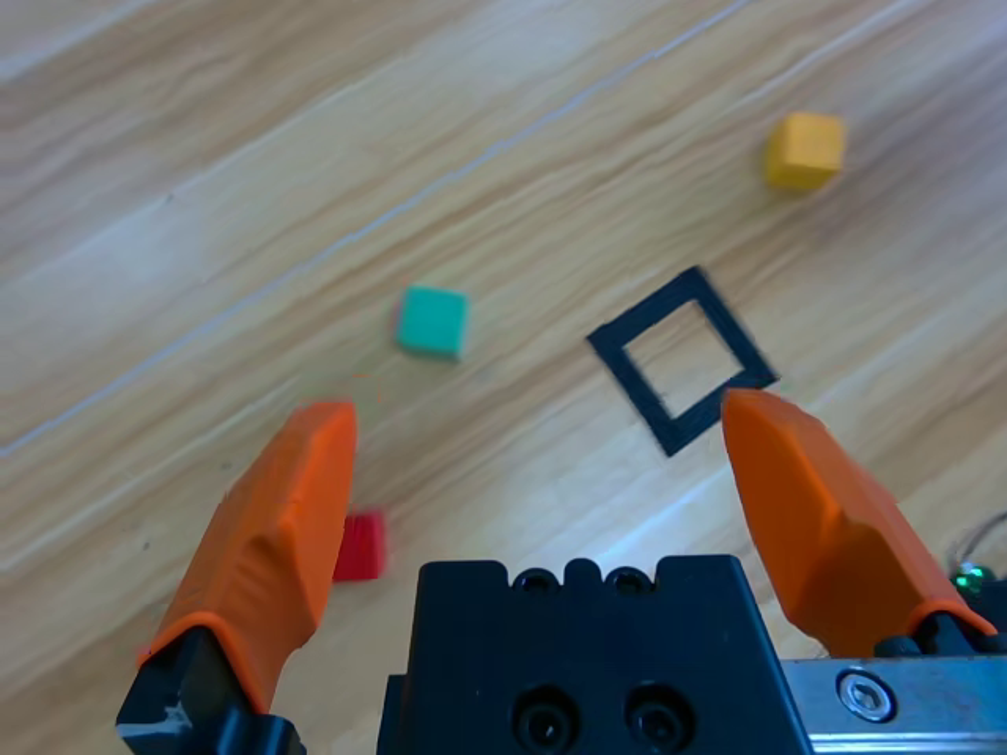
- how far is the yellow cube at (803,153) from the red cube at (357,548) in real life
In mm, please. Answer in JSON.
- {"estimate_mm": 399}
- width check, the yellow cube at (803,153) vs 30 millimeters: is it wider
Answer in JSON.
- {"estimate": true}
